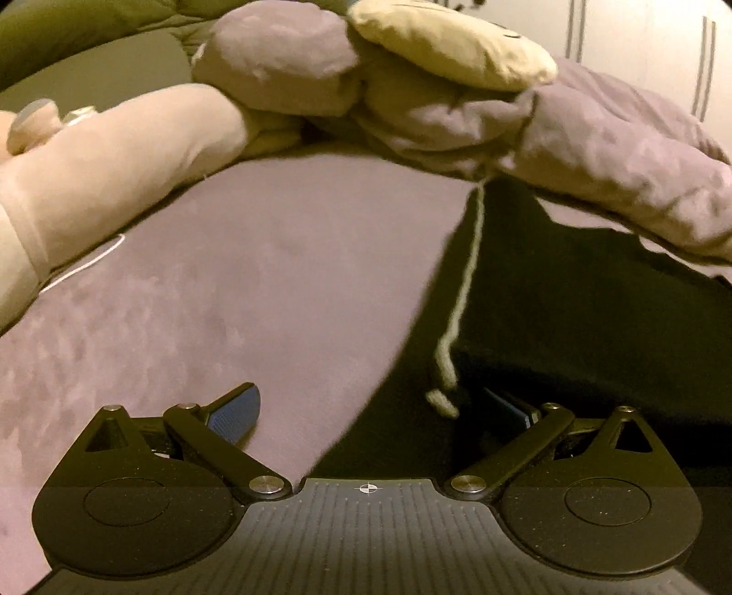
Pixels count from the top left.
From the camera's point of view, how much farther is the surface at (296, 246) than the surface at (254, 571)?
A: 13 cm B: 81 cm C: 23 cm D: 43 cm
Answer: C
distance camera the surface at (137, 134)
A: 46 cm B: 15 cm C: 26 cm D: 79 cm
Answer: C
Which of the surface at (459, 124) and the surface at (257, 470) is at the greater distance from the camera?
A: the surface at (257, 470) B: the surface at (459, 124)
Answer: B
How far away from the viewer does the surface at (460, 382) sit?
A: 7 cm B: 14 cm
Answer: B
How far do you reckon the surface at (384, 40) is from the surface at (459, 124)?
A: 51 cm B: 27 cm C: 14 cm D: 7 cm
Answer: C
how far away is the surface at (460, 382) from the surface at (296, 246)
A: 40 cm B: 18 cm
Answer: B
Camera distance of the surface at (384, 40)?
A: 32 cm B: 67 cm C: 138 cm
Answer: A
